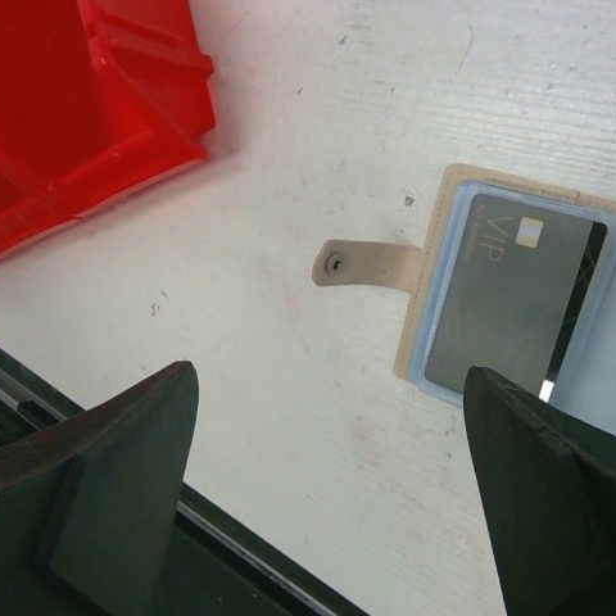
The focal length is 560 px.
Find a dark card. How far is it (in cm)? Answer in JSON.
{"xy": [530, 247], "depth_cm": 22.4}
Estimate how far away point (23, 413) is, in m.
0.491
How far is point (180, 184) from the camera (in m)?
0.347
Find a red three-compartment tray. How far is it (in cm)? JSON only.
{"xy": [13, 108], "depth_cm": 32.7}
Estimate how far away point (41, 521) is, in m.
0.071
